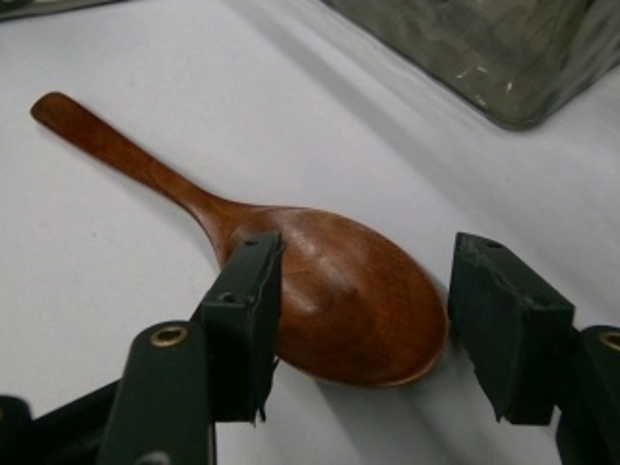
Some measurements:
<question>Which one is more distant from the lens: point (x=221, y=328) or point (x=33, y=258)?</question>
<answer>Point (x=33, y=258)</answer>
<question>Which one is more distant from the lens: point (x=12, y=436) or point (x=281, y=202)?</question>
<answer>Point (x=281, y=202)</answer>
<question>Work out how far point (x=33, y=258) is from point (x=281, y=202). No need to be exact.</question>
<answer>88mm</answer>
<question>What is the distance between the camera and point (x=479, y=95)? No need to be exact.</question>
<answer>133mm</answer>
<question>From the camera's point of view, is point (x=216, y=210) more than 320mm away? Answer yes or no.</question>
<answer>No</answer>
